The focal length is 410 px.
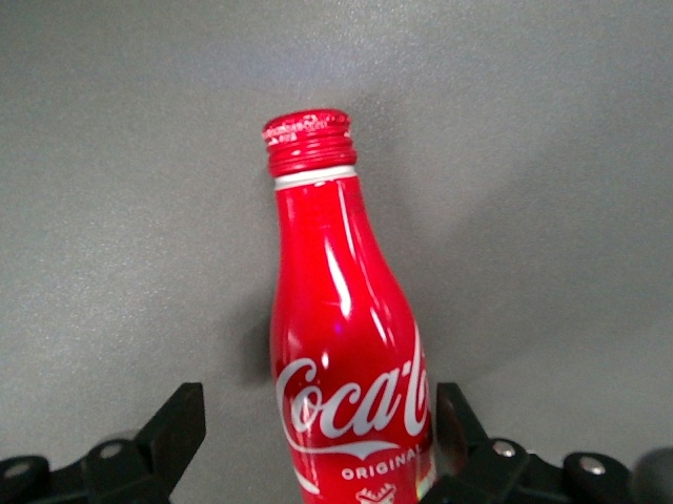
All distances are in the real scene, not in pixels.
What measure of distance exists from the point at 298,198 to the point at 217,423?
4.29 inches

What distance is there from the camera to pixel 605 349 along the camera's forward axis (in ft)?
0.55

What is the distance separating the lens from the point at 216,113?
0.15 m

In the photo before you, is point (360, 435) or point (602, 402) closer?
point (360, 435)

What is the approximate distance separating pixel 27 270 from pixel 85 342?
3.6 centimetres

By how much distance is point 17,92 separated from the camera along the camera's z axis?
148 millimetres

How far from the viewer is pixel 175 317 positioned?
0.532ft

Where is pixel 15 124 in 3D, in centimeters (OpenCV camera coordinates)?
(-12.2, -4.8, 15.0)

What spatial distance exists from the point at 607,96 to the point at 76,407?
246 millimetres

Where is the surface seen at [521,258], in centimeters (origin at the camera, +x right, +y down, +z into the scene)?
(7.2, 0.3, 16.2)

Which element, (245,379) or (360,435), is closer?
(360,435)

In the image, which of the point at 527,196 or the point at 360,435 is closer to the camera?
the point at 360,435

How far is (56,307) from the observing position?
16.0 centimetres

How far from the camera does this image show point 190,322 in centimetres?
16.3

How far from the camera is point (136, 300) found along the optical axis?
0.16 meters

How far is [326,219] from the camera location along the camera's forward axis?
0.12 m

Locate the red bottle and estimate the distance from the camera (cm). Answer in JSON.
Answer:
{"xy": [347, 347], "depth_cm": 11.1}

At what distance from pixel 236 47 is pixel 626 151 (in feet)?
0.51
